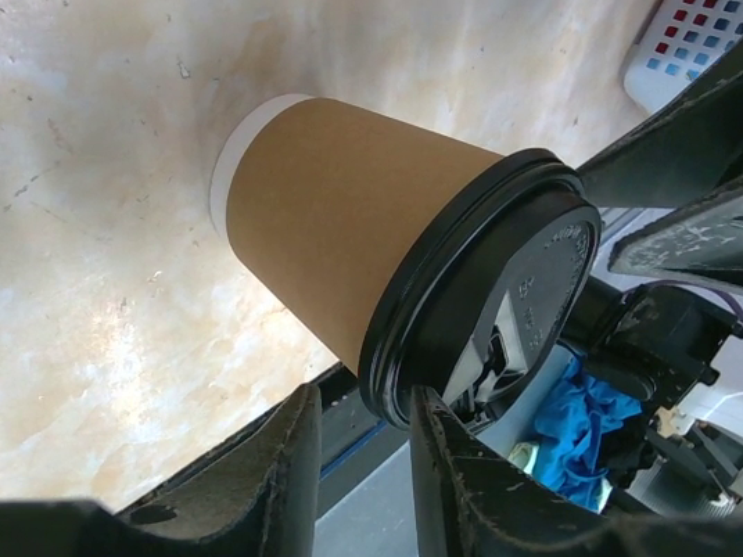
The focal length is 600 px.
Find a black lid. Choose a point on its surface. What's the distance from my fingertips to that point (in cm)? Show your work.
Where the fingertips would meet: at (364, 399), depth ≈ 14.9 cm
Black lid: at (491, 273), depth ≈ 13.7 cm
Ahead = object depth - fingertip depth = 13.7 - 14.9 = -1.2 cm
Right of the fingertips ≈ 2.9 cm
Down from the fingertips ≈ -3.0 cm
Straight-line distance = √(ahead² + right² + down²) = √((-1.2)² + 2.9² + (-3.0)²) = 4.3 cm
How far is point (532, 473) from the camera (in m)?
0.914
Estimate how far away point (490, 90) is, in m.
0.298
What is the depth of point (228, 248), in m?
0.219
